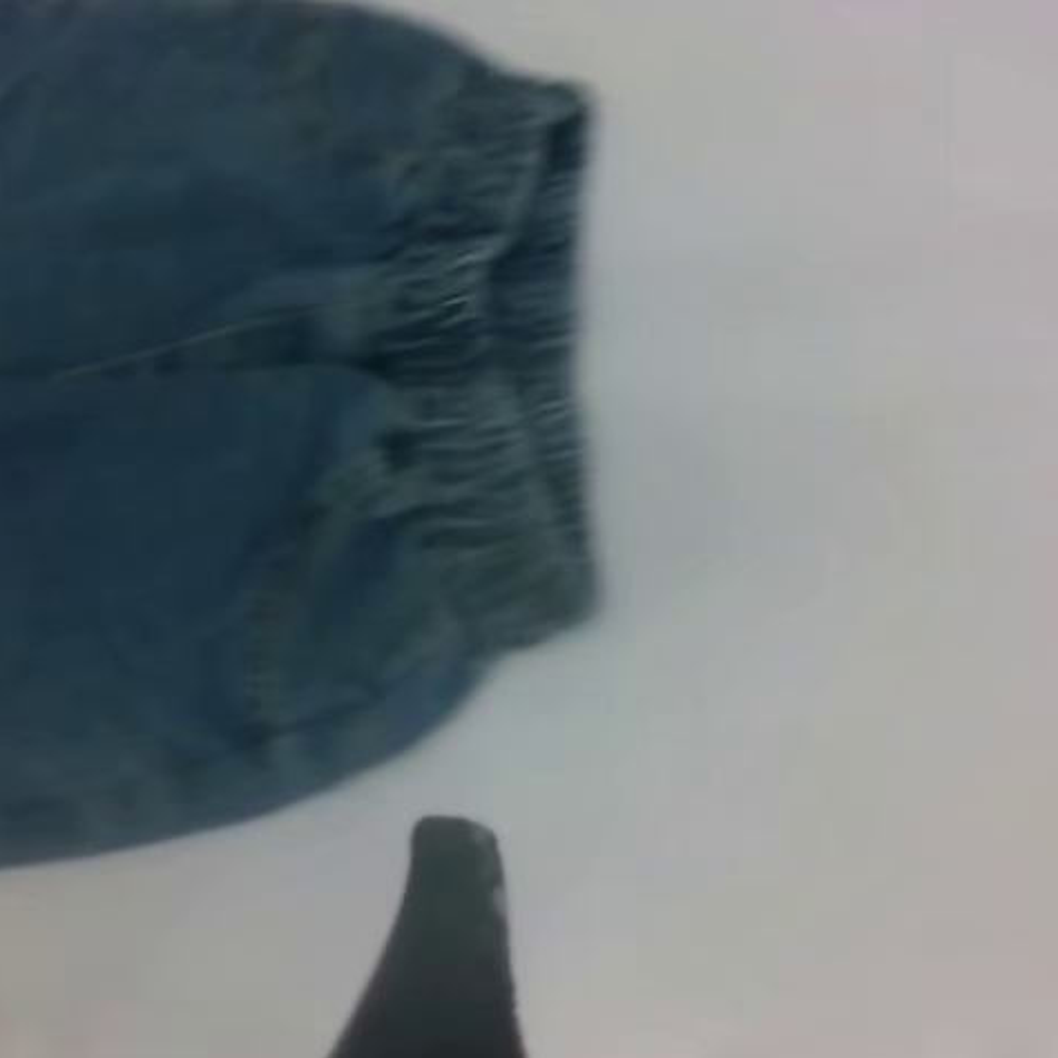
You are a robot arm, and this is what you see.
From the lens, the pants located at column 85, row 445 is about 54 centimetres away.
To grasp the waistband located at column 505, row 405, the gripper must open about 8 centimetres.
The pants located at column 85, row 445 and the waistband located at column 505, row 405 sit about 17 centimetres from each other.
